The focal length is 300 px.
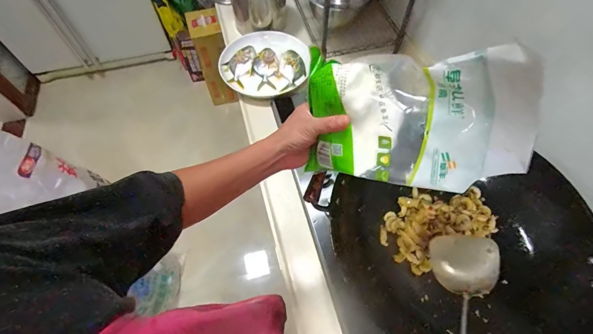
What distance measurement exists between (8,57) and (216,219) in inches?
78.09

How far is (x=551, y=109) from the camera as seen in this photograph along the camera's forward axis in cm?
59.6

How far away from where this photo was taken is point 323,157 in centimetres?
46.3

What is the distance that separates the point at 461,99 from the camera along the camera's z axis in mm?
348

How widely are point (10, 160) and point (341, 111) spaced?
1171mm

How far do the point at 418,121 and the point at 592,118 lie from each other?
1.379ft

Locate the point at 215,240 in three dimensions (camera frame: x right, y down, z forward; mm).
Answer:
(-404, 365, 1481)

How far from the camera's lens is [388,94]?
0.376 metres

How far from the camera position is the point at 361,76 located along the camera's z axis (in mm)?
379

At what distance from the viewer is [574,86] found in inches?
22.38

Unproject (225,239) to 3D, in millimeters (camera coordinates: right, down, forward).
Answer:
(-358, 364, 1495)

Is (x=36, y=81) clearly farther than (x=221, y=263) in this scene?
Yes

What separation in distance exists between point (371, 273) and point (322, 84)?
42.4 cm

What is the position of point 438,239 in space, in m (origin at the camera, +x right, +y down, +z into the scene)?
(0.250, 0.128, 0.524)

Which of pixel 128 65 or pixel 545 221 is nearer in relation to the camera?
pixel 545 221

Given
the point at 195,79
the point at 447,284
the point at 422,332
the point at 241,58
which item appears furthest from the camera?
the point at 195,79

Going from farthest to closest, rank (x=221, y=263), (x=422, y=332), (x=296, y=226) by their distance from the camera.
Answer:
1. (x=221, y=263)
2. (x=296, y=226)
3. (x=422, y=332)

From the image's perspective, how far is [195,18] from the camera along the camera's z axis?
57.82 inches

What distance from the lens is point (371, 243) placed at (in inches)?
25.50

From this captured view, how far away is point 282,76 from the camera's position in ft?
3.128

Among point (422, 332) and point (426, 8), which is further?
point (426, 8)

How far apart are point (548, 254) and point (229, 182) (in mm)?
596

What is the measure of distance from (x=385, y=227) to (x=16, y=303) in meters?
0.929
